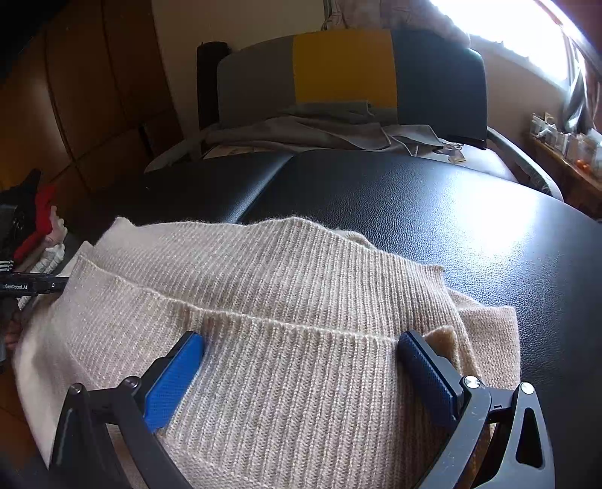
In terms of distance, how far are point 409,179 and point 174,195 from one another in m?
0.43

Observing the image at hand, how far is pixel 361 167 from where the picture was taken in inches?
13.73

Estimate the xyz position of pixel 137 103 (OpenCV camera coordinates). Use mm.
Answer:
(-824, -788, 752)

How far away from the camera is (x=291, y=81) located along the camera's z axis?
0.70 meters

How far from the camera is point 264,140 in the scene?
695 mm

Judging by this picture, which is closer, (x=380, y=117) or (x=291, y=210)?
(x=291, y=210)

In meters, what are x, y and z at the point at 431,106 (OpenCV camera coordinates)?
(0.465, -0.536, 0.584)

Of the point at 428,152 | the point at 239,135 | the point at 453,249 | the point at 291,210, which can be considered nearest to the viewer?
the point at 453,249

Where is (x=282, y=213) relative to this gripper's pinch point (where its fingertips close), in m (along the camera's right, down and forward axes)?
(-0.023, -0.093, 0.157)

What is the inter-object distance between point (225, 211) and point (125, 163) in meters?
0.98

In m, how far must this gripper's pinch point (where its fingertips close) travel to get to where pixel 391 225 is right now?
0.17

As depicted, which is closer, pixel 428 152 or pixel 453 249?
pixel 453 249

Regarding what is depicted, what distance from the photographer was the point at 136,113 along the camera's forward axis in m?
0.77

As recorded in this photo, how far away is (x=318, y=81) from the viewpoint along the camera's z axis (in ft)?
2.22

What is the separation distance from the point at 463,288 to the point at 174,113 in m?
1.50

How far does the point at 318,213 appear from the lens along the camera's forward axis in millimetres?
275

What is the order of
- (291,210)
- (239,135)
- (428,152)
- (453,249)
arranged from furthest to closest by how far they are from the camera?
(239,135), (428,152), (291,210), (453,249)

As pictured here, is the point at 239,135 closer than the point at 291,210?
No

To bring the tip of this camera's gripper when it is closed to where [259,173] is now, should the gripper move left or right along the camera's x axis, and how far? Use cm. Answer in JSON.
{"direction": "left", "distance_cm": 7.2}

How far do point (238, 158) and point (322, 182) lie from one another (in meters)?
0.24

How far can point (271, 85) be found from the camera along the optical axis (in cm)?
73.6

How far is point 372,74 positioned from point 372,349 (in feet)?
2.88

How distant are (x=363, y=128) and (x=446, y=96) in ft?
1.18

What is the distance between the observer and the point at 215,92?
83.0 centimetres

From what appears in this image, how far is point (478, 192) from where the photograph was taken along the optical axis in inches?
10.56

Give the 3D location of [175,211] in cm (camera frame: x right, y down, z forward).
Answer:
(-21.1, -7.8, 34.6)
